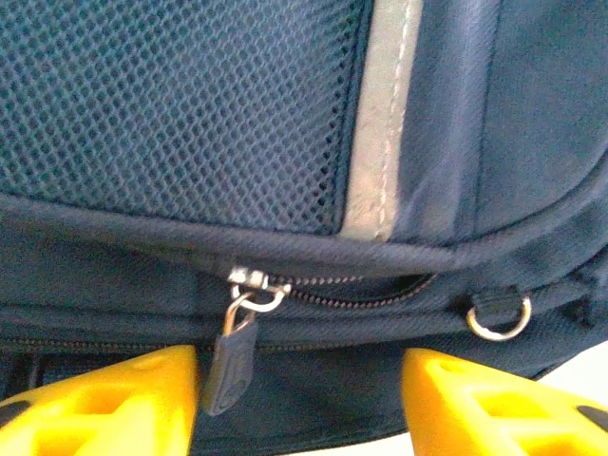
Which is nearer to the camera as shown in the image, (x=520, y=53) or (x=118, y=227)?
(x=118, y=227)

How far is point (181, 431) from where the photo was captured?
84 mm

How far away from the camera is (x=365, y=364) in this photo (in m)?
0.103

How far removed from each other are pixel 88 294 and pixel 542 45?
122 mm

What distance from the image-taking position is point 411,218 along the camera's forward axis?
0.080m

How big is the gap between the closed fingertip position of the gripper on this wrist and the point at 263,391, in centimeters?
1.7

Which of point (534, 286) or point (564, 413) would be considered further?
point (534, 286)

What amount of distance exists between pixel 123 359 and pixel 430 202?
80 mm

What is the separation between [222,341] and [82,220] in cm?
3.6

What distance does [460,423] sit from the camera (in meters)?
0.065

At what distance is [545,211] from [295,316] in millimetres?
61

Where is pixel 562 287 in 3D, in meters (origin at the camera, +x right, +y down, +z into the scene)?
(0.066, 0.014, 0.092)

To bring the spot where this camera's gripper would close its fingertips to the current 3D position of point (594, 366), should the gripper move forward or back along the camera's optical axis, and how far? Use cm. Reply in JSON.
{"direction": "forward", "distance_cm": 7.0}

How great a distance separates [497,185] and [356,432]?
0.079 meters

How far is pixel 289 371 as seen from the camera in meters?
0.102

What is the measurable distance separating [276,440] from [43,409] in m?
0.067

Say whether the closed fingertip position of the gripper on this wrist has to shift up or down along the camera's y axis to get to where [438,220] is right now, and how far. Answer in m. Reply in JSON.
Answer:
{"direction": "up", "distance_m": 0.036}

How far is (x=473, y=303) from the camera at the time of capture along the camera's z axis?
90 mm

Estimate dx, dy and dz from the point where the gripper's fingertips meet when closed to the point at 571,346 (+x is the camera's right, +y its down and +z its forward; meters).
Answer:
(0.075, -0.002, 0.008)

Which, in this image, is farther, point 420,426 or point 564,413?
point 420,426

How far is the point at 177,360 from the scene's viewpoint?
0.082m

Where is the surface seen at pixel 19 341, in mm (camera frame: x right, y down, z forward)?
(-62, 24, 82)

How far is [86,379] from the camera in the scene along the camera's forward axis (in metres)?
0.073

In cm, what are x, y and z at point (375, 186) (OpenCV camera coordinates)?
(1.7, -0.9, 7.9)

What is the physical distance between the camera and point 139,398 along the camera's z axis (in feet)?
0.219
